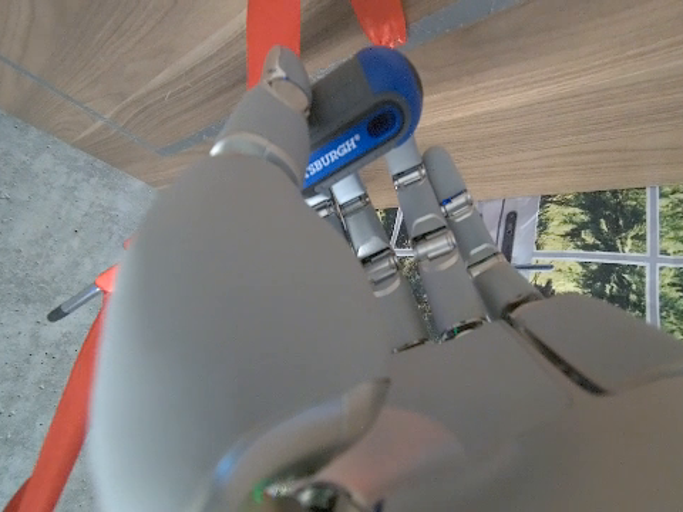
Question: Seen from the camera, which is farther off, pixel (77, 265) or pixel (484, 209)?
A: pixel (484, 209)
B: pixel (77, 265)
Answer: B

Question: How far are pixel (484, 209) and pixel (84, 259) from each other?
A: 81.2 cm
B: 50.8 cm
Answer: A

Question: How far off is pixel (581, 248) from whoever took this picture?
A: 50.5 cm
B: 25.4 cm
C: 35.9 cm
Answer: C

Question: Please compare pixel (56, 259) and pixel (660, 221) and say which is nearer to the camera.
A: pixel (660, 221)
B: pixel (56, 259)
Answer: A

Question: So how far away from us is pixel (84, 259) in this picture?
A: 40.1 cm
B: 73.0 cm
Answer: B

